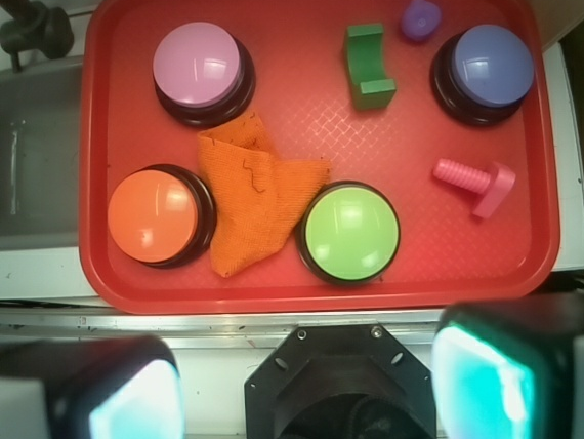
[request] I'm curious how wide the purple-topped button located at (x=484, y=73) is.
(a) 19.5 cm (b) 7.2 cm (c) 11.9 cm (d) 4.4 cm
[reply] b
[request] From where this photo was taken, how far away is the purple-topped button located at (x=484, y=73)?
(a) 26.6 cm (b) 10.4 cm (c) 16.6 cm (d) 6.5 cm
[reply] a
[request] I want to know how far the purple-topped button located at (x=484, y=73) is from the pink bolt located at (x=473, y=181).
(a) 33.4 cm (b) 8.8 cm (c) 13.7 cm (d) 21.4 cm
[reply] b
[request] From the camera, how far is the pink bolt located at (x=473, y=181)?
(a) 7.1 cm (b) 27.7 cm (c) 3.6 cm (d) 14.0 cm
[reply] b
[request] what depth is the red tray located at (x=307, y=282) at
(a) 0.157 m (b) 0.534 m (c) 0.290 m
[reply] c
